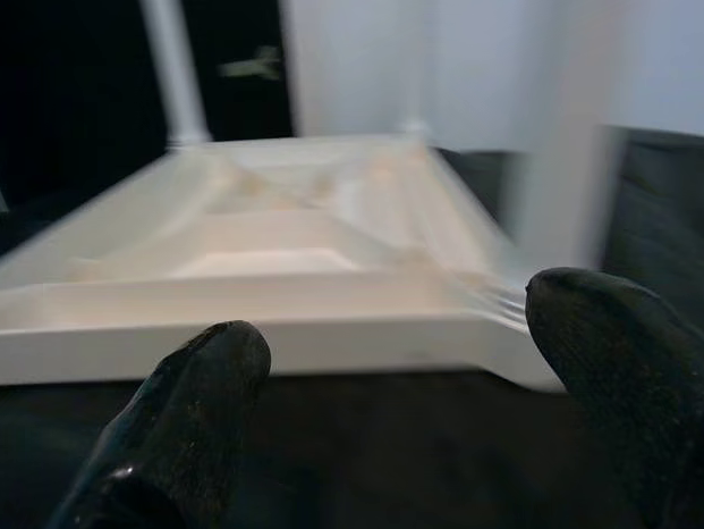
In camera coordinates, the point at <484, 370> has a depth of 22.0cm.
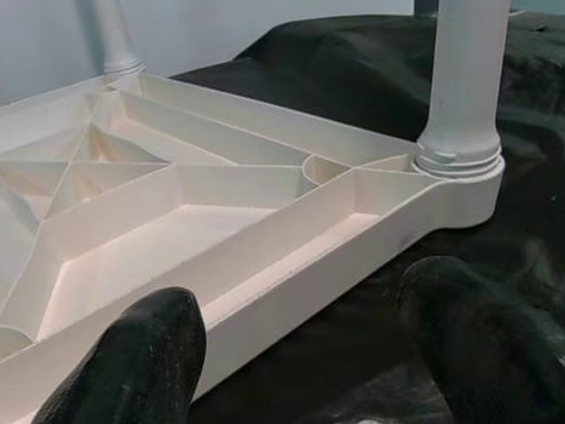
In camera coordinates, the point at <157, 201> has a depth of 30.9cm.
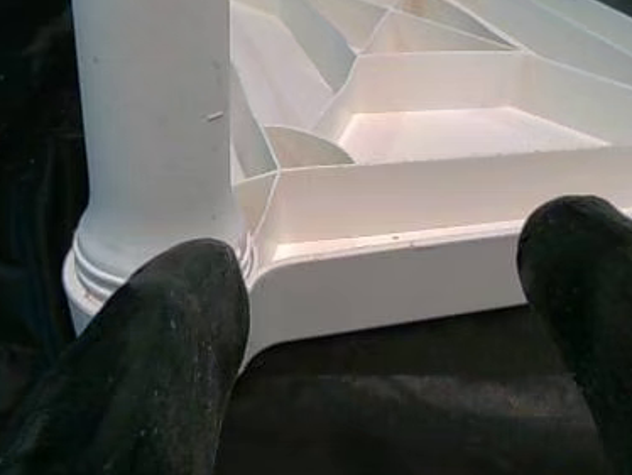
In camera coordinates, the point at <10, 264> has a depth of 25.2cm.
